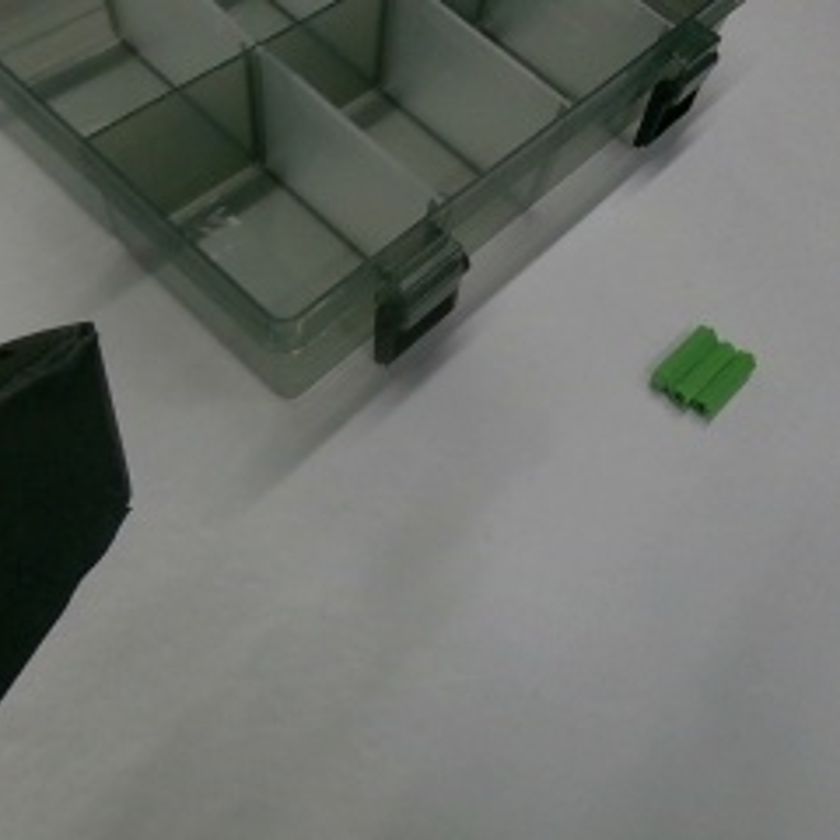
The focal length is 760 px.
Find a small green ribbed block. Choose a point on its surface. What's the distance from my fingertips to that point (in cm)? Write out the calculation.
Where the fingertips would meet: pixel (485, 387), depth ≈ 10.8 cm
Small green ribbed block: pixel (701, 369), depth ≈ 21.0 cm
Forward = object depth − fingertip depth = 21.0 − 10.8 = 10.2 cm
Right of the fingertips ≈ 6.4 cm
Down from the fingertips ≈ -0.9 cm
Total distance = √(forward² + right² + down²) = √(10.2² + 6.4² + (-0.9)²) = 12.1 cm
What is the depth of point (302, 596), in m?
0.170
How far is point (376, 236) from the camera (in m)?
0.199
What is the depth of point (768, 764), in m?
0.173
